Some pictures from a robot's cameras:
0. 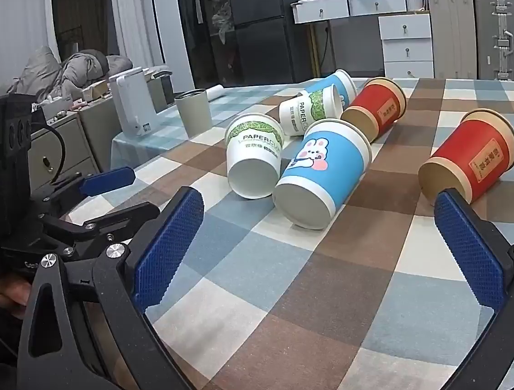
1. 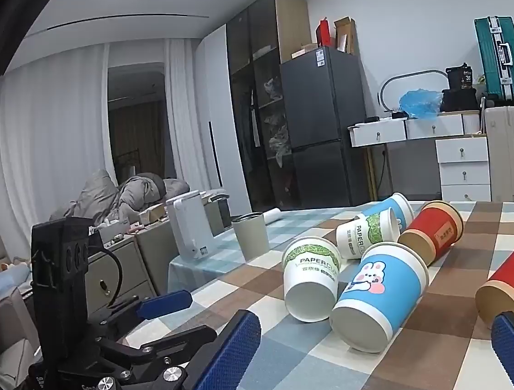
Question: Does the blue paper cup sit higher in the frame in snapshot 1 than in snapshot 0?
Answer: no

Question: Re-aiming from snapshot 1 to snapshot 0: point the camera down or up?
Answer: down

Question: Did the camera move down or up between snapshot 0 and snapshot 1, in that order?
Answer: up

